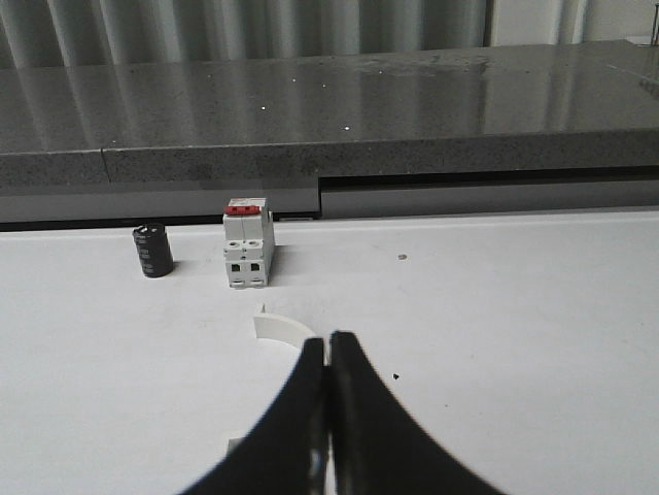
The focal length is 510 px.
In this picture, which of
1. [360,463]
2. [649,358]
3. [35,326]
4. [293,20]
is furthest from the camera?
[293,20]

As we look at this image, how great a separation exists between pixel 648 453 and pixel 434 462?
12.01 inches

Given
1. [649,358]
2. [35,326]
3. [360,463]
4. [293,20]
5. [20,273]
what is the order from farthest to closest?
[293,20]
[20,273]
[35,326]
[649,358]
[360,463]

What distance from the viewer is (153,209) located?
0.595 meters

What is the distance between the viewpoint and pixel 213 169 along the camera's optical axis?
0.556 metres

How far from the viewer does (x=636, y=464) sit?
29.1cm

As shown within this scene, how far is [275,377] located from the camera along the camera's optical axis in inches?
14.56

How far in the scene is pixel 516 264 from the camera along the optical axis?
1.598ft

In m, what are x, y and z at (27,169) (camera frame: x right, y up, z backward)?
(-0.329, 0.072, -0.563)

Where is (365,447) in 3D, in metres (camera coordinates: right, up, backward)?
(0.005, -0.030, -0.072)

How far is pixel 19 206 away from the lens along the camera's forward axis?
60.4cm

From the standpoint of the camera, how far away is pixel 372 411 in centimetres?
8.0

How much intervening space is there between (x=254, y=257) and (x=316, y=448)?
1.284 feet

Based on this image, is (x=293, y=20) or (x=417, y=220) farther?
(x=293, y=20)

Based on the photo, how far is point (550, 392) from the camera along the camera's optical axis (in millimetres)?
344

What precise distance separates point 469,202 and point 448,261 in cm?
11.5

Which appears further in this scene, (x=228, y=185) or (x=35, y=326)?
(x=228, y=185)

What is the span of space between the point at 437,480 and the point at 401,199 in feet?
1.748

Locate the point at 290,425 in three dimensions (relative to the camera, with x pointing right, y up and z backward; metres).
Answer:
(-0.005, -0.029, -0.077)

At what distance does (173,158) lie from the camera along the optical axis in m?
0.550

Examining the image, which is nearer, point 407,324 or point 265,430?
point 265,430

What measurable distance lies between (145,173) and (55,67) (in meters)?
0.691

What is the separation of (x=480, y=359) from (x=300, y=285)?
176 mm
